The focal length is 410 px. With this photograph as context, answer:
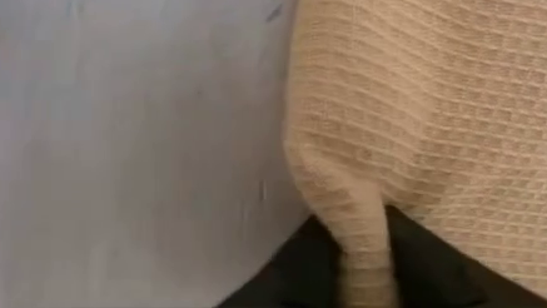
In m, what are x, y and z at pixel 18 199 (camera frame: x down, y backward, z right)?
(0.010, -0.091, -0.053)

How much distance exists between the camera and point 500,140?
10.0 cm

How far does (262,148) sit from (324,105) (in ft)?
0.06

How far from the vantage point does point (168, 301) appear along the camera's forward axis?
10.0cm

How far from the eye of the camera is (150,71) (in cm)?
8.9

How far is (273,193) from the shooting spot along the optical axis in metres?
0.10

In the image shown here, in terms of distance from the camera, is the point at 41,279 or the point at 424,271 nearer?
the point at 424,271

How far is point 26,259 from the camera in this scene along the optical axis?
0.305 feet

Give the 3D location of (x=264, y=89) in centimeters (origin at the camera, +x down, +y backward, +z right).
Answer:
(-1.5, -9.3, -0.2)

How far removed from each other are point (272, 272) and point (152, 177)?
1.51 inches

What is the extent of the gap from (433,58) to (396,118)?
0.76 inches

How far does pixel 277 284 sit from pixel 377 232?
2.7 centimetres

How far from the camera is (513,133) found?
0.10m

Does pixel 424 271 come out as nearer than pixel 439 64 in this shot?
Yes

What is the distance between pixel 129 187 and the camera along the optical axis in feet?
0.31

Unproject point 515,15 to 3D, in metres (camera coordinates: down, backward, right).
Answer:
(-0.035, -0.097, 0.062)

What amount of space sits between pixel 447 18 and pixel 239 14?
0.05 metres

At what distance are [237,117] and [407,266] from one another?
0.05 meters

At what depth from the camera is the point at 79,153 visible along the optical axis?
0.09 metres

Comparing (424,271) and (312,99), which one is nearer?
(424,271)

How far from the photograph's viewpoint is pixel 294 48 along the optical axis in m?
0.09
